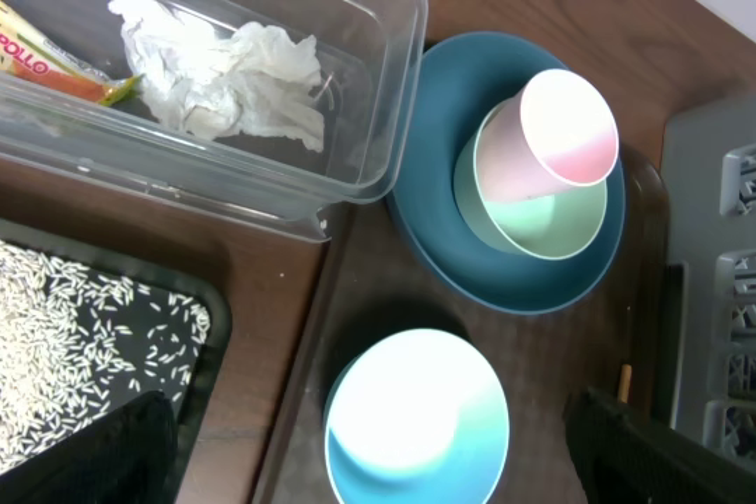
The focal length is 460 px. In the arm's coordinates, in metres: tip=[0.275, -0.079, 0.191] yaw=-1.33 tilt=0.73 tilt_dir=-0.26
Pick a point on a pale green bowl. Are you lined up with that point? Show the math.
Pale green bowl: at (546, 228)
Going straight down, the gripper lands at: (236, 356)
Error right in the image ≈ 0.220 m
Error up in the image ≈ 0.094 m
Image right, in the arm's axes = (cos(yaw), sin(yaw)) = (cos(-1.33), sin(-1.33)) = (0.238, -0.971)
Image up, in the arm's axes = (-sin(yaw), cos(yaw)) = (0.971, 0.238)
Move = error right · image right + error up · image up = 0.220 · (0.238, -0.971) + 0.094 · (0.971, 0.238) = (0.144, -0.191) m
Target = tip + move = (0.275, -0.079) + (0.144, -0.191) = (0.419, -0.270) m
Distance to move = √(0.144² + (-0.191)²) = 0.239 m
Lined up (within 0.02 m)? 0.239 ≥ 0.02, so no
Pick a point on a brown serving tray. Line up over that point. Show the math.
Brown serving tray: at (557, 352)
Going straight down, the gripper lands at: (236, 356)
Error right in the image ≈ 0.250 m
Error up in the image ≈ 0.000 m
Image right, in the arm's axes = (cos(yaw), sin(yaw)) = (cos(-1.33), sin(-1.33)) = (0.238, -0.971)
Image up, in the arm's axes = (-sin(yaw), cos(yaw)) = (0.971, 0.238)
Move = error right · image right + error up · image up = 0.250 · (0.238, -0.971) + 0.000 · (0.971, 0.238) = (0.059, -0.243) m
Target = tip + move = (0.275, -0.079) + (0.059, -0.243) = (0.334, -0.322) m
Distance to move = √(0.059² + (-0.243)²) = 0.250 m
Lined up before moving (within 0.02 m)? 0.250 ≥ 0.02, so no
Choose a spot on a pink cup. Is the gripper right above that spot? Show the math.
Pink cup: at (549, 144)
Going straight down, the gripper lands at: (236, 356)
Error right in the image ≈ 0.189 m
Error up in the image ≈ 0.142 m
Image right, in the arm's axes = (cos(yaw), sin(yaw)) = (cos(-1.33), sin(-1.33)) = (0.238, -0.971)
Image up, in the arm's axes = (-sin(yaw), cos(yaw)) = (0.971, 0.238)
Move = error right · image right + error up · image up = 0.189 · (0.238, -0.971) + 0.142 · (0.971, 0.238) = (0.183, -0.150) m
Target = tip + move = (0.275, -0.079) + (0.183, -0.150) = (0.458, -0.229) m
Distance to move = √(0.183² + (-0.150)²) = 0.237 m
Lined up (within 0.02 m)? 0.237 ≥ 0.02, so no
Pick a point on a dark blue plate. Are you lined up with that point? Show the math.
Dark blue plate: at (478, 69)
Going straight down, the gripper lands at: (236, 356)
Error right in the image ≈ 0.160 m
Error up in the image ≈ 0.212 m
Image right, in the arm's axes = (cos(yaw), sin(yaw)) = (cos(-1.33), sin(-1.33)) = (0.238, -0.971)
Image up, in the arm's axes = (-sin(yaw), cos(yaw)) = (0.971, 0.238)
Move = error right · image right + error up · image up = 0.160 · (0.238, -0.971) + 0.212 · (0.971, 0.238) = (0.244, -0.105) m
Target = tip + move = (0.275, -0.079) + (0.244, -0.105) = (0.519, -0.184) m
Distance to move = √(0.244² + (-0.105)²) = 0.266 m
Lined up (within 0.02 m)? 0.266 ≥ 0.02, so no
